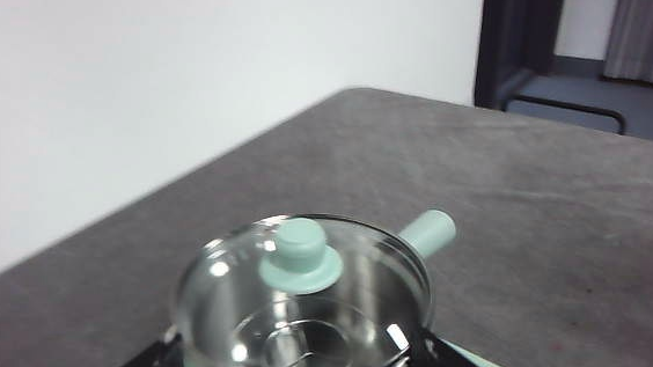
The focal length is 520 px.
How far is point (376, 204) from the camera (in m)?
0.67
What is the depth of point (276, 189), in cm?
71.1
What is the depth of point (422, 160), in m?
0.75
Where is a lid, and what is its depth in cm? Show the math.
Location: (305, 278)
Edge pixels: (176, 307), (431, 307)
Size in the image = 431 - 176 = 255 px
Real size ≈ 15.3 cm
Depth = focal length * real size / size in the image = 520 * 15.3 / 255 = 31.2 cm
